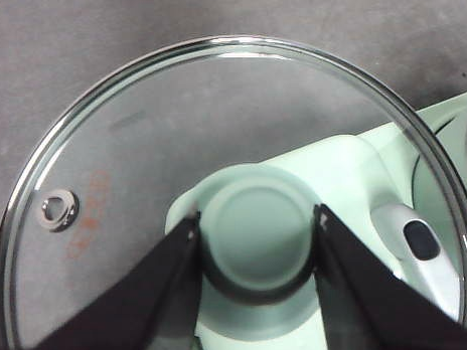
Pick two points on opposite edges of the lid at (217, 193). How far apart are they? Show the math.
Real size ≈ 15.3 cm
Opposite edges: (12, 193), (463, 193)
Size in pixels = 463 - 12 = 451 px
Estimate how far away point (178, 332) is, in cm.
9.6
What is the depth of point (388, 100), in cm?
17.5
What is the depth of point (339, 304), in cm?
9.2
